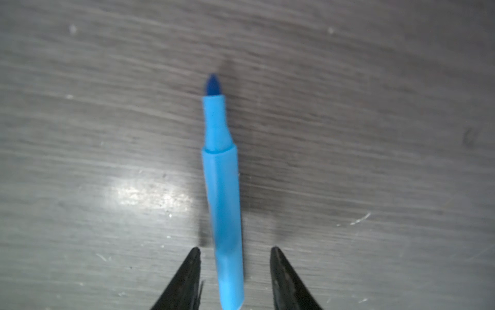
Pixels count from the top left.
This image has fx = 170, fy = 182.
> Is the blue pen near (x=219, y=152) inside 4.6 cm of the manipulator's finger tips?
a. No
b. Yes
a. No
